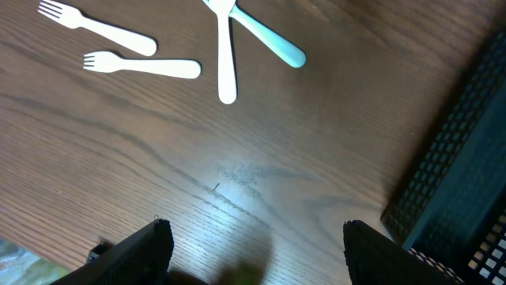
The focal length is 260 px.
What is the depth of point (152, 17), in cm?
32.7
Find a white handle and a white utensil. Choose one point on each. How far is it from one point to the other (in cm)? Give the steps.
White handle: pixel (136, 42), depth: about 33.0 cm
White utensil: pixel (103, 62), depth: about 33.6 cm
Gap in the image plane: about 5.2 cm
Depth gap = 33.6 - 33.0 = 0.6 cm
Distance = sqrt(gap in the image plane^2 + depth gap^2) = sqrt(5.2^2 + 0.6^2) = 5.2 cm
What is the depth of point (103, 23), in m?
0.333
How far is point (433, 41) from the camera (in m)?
0.300
